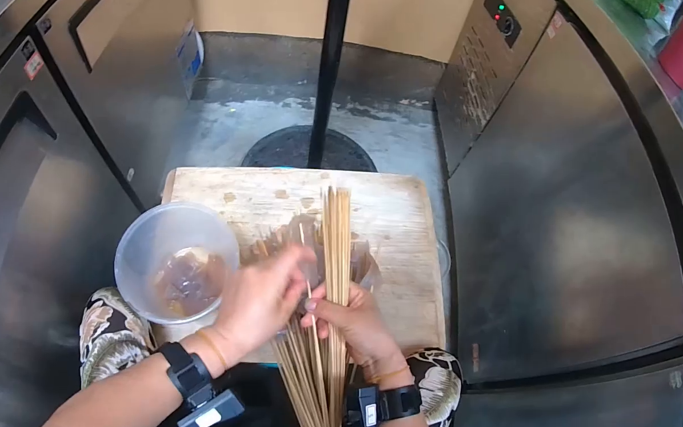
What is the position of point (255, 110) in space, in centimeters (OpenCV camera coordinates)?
(-28.8, -36.3, 116.4)

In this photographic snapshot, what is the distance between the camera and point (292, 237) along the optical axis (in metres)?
0.418

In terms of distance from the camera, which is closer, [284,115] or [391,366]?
[391,366]

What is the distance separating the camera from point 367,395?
1.094ft

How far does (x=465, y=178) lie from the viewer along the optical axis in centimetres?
91.1

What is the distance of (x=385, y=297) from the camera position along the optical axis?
56.0 centimetres

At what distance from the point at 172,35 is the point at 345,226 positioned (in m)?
0.655

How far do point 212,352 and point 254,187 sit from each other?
14.16 inches

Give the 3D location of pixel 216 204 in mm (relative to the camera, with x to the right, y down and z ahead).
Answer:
(-213, -17, 579)

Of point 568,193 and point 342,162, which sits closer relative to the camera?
point 568,193

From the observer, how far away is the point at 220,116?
1.136 metres

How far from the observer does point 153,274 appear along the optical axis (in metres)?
0.481

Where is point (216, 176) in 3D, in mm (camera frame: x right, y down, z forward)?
(-224, -70, 607)

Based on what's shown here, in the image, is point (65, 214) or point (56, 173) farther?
point (65, 214)

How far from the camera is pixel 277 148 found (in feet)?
3.492

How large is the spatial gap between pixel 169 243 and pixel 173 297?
0.279ft

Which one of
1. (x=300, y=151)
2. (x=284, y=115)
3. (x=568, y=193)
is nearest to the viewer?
(x=568, y=193)

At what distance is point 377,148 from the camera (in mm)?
1203

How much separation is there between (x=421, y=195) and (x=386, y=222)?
4.06 inches

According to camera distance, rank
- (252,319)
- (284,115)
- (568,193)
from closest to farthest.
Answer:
(252,319) → (568,193) → (284,115)

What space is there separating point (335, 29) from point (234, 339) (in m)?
0.515

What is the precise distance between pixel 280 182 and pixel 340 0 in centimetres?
33.9

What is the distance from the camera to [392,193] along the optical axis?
2.126ft
